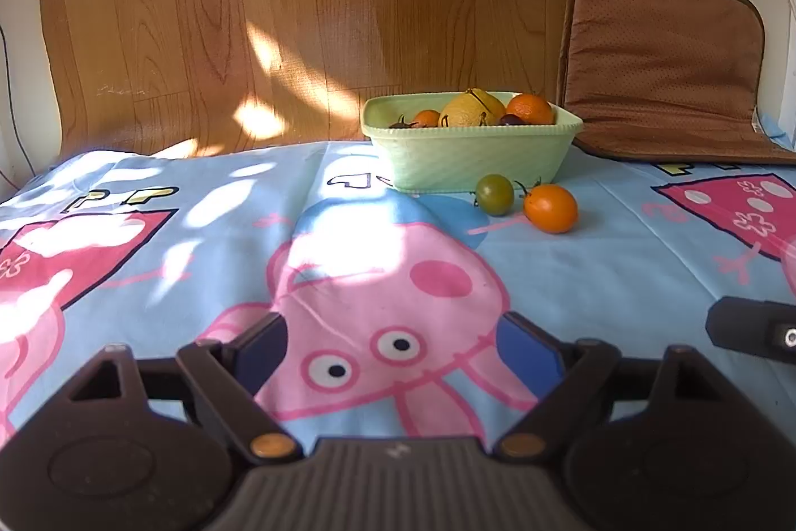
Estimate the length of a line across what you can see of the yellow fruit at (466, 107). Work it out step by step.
True span ≈ 5.7 cm
Edges: (443, 107), (505, 107)
Span in the image = 505 - 443 = 62 px
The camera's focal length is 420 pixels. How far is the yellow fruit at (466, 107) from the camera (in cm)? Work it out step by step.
Distance from the camera = focal length * true span / span in the image = 420 * 5.7 / 62 = 38.6 cm
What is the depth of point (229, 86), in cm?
47.9
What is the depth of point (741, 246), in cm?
22.3
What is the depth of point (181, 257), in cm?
25.1
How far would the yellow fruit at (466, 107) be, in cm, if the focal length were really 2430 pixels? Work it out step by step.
Distance from the camera = focal length * true span / span in the image = 2430 * 5.7 / 62 = 223.4 cm
